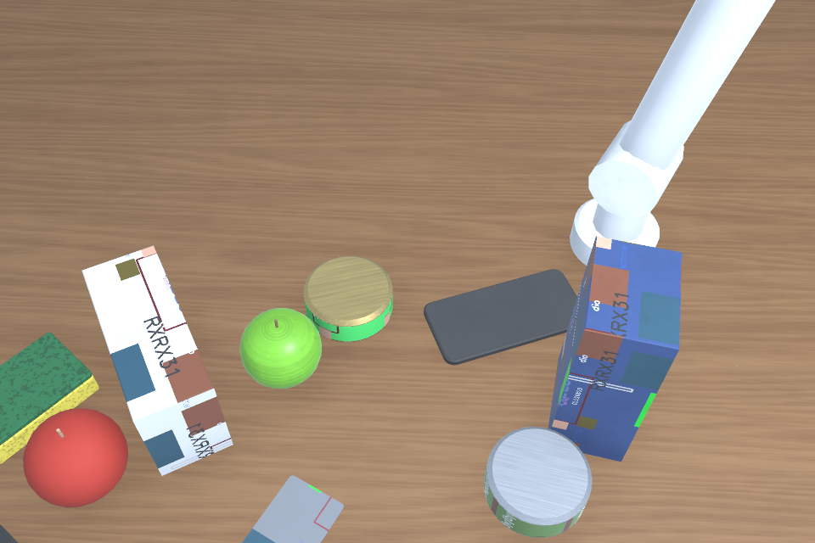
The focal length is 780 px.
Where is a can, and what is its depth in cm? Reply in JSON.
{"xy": [537, 482], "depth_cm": 62.5}
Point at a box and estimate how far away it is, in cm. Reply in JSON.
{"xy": [617, 345], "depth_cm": 55.2}
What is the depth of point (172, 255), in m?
0.813
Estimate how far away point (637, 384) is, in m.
0.582
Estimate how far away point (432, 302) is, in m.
0.771
